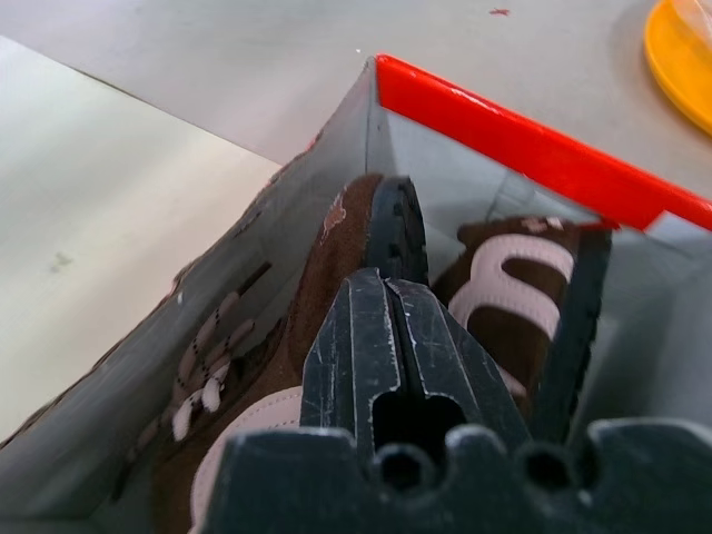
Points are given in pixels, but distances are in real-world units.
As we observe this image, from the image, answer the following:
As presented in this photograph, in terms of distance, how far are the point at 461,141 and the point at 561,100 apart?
0.167 m

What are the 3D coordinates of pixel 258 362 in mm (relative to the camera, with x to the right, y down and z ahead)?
(-26, 28, 125)

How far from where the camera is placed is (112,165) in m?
0.252

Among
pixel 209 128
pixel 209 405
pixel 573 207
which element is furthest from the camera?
pixel 209 128

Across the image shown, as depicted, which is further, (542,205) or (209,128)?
(209,128)

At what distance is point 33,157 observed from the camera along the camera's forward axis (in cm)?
25.2

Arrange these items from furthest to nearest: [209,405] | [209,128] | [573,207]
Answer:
[209,128]
[573,207]
[209,405]

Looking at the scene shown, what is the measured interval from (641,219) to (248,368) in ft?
0.484

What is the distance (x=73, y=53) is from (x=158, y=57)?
0.191ft

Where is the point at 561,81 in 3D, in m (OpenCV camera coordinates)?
(0.148, -0.130, 0.308)

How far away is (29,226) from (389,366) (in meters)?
0.242

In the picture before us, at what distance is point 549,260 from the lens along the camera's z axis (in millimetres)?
148

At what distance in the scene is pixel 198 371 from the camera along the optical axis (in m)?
0.134

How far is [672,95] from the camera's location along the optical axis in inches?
11.59

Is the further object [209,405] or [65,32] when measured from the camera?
[65,32]

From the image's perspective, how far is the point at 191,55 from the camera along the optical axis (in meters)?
0.305

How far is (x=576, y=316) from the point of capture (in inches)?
5.39

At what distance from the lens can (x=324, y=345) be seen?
0.072 metres

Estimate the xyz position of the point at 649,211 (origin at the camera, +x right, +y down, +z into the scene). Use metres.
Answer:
(0.107, -0.019, 0.156)

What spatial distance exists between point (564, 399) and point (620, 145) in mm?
225

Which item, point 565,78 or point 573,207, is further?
point 565,78

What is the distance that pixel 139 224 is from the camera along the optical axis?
0.761ft
